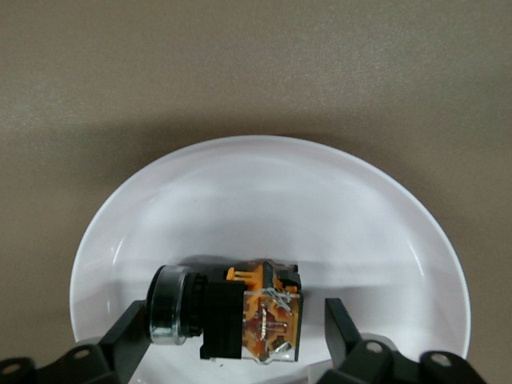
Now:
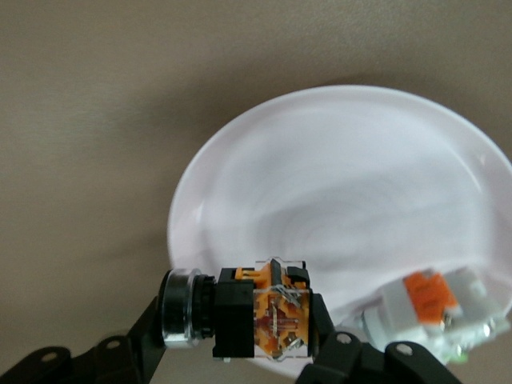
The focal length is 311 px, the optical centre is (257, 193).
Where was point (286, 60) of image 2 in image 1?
[252, 101]
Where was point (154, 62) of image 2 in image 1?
[106, 66]
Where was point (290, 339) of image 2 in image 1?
moved
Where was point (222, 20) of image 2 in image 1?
[193, 42]
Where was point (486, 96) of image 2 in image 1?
[441, 185]
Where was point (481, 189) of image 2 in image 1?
[425, 278]
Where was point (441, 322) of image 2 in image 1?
out of view
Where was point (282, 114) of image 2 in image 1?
[236, 156]
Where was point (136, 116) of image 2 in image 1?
[70, 120]
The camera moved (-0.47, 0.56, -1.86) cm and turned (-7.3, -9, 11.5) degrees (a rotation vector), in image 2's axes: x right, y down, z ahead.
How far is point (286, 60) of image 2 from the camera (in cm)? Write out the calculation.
Same point in image 1: (252, 101)
Lens distortion: small
With the camera's turn undone = (252, 101) rotated by (7.3, 9, -11.5) degrees = (278, 54)
Disparity in x = 278 - 286 = -8 px, too small to triangulate
Depth ≈ 15.0 cm
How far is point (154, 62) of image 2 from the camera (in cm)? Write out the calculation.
Same point in image 1: (106, 66)
Lens distortion: small
With the camera's turn undone = (106, 66) rotated by (7.3, 9, -11.5) degrees = (131, 56)
Disparity in x = 131 - 154 = -23 px
Pixels from centre = 131 - 257 = -126 px
Depth = (focal length * move right - pixels from centre * move ahead) / disparity = (311 * (-0.47) - (-126) * (-1.86)) / (-23) = (-146.17 - 234.36) / (-23) = -380.53 / (-23) = 16.5 cm
